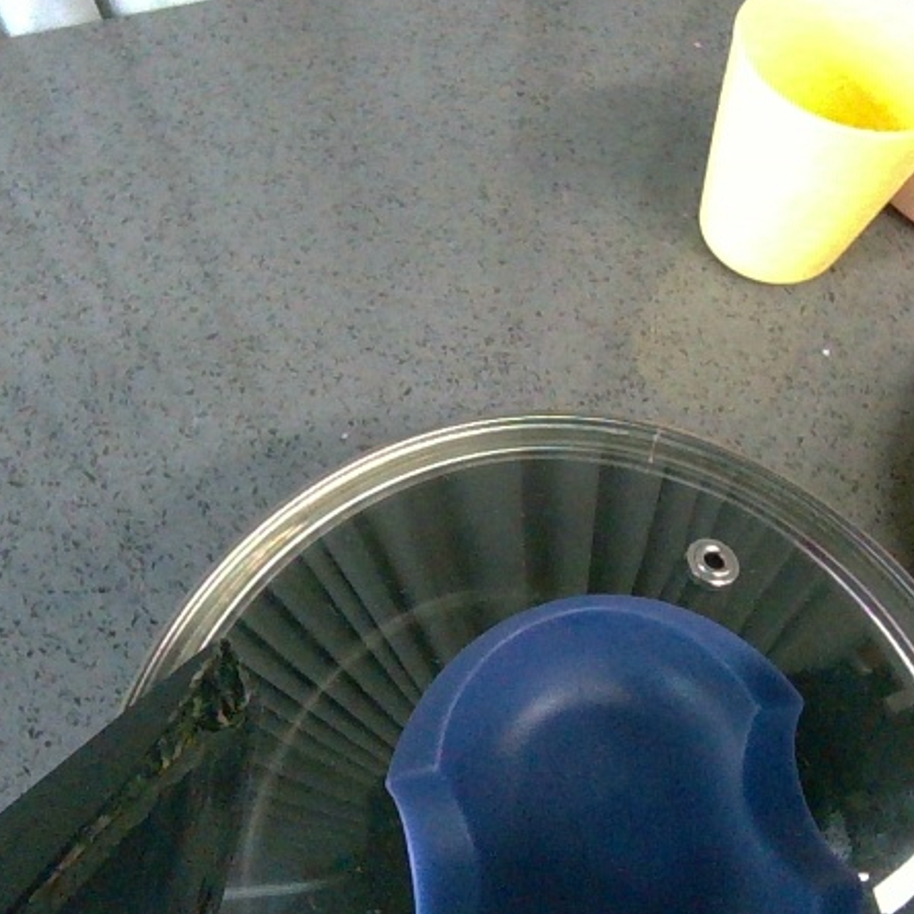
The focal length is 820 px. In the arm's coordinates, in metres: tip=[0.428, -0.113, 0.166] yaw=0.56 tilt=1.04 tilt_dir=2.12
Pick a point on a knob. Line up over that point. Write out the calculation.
Knob: pixel (622, 797)
Where the gripper would land: (562, 668)
Error right in the image ≈ 0.008 m
Error up in the image ≈ -0.016 m
Image right, in the arm's axes = (cos(yaw), sin(yaw)) = (cos(0.56), sin(0.56)) = (0.847, 0.531)
Image up, in the arm's axes = (-sin(yaw), cos(yaw)) = (-0.531, 0.847)
Move = error right × image right + error up × image up = 0.008 × (0.847, 0.531) + (-0.016) × (-0.531, 0.847) = (0.015, -0.009) m
New position = tip + move = (0.428, -0.113) + (0.015, -0.009) = (0.443, -0.122) m
Length of the move = √(0.015² + (-0.009)²) = 0.017 m
Already lined up (within 0.02 m)? 0.017 < 0.02, so yes
